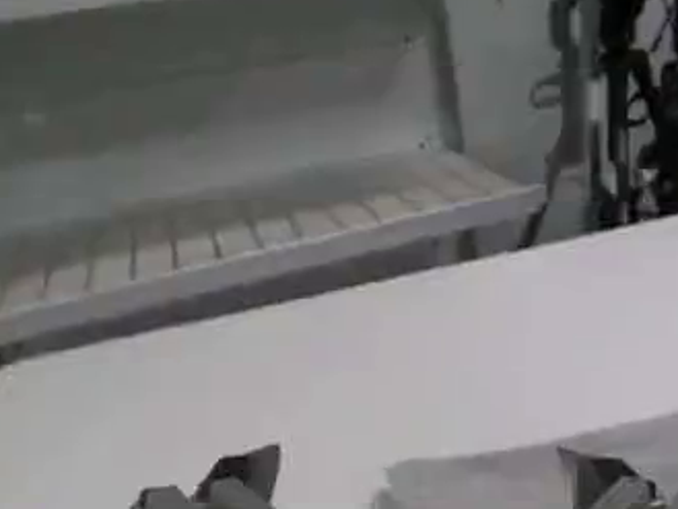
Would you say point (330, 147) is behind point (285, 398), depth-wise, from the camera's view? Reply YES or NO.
YES
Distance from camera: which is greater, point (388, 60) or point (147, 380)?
point (388, 60)
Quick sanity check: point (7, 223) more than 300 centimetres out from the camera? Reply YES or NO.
NO
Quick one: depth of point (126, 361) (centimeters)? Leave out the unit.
54
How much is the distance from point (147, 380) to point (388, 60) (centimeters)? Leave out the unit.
92
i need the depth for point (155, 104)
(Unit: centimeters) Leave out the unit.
120
